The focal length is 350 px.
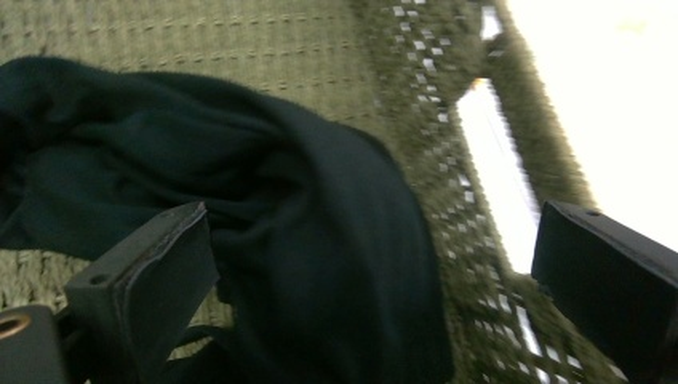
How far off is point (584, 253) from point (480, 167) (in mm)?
100

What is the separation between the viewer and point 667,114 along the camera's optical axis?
0.300m

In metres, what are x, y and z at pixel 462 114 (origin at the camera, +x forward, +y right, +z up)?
(0.174, 0.063, 0.039)

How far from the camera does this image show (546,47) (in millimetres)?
289

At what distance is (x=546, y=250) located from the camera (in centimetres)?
8.8

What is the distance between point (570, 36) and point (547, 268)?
0.303m

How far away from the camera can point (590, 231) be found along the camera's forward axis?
74 millimetres

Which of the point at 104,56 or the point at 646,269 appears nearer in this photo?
the point at 646,269

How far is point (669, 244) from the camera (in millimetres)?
257

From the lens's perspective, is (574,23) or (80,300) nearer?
(80,300)

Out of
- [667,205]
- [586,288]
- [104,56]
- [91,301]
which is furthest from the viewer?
[667,205]

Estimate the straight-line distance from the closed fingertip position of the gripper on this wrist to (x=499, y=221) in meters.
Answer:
0.088

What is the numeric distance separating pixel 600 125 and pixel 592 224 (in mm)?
261

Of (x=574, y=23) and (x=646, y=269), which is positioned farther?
(x=574, y=23)

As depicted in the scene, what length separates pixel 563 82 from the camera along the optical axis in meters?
0.281

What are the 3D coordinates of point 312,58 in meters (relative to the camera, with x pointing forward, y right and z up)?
(0.234, -0.017, 0.090)

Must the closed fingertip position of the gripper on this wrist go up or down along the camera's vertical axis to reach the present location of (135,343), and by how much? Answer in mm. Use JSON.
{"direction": "down", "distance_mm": 19}

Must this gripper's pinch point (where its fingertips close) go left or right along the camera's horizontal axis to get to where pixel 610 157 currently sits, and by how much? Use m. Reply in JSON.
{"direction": "right", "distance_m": 0.203}

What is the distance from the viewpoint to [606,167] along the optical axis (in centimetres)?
26.5

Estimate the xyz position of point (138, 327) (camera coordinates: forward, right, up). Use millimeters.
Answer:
(60, -35, -24)

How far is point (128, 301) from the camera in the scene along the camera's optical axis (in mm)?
57

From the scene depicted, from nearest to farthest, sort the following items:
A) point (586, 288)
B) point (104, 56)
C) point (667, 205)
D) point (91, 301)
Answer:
point (91, 301)
point (586, 288)
point (104, 56)
point (667, 205)

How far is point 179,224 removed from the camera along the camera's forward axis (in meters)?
0.076

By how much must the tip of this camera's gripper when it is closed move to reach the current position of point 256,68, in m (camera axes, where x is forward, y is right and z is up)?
(0.112, -0.063, 0.087)

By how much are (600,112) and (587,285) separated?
274 mm

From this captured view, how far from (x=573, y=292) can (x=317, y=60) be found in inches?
8.01
